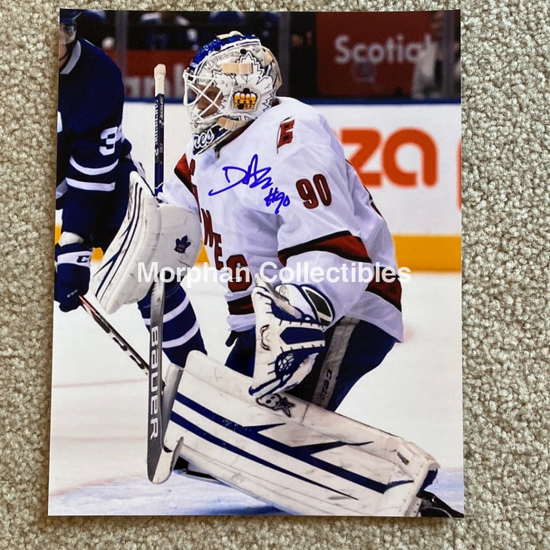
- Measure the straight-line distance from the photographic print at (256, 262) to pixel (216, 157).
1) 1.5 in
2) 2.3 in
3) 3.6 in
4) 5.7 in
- 2) 2.3 in
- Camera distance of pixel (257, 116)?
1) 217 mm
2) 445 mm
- 2) 445 mm
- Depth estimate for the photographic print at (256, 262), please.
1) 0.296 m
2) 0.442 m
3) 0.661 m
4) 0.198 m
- 2) 0.442 m
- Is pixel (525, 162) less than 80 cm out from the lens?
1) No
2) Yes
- 2) Yes
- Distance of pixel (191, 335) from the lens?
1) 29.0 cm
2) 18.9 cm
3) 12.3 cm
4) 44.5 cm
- 4) 44.5 cm
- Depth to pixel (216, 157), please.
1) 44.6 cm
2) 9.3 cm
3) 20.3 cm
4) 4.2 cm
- 1) 44.6 cm
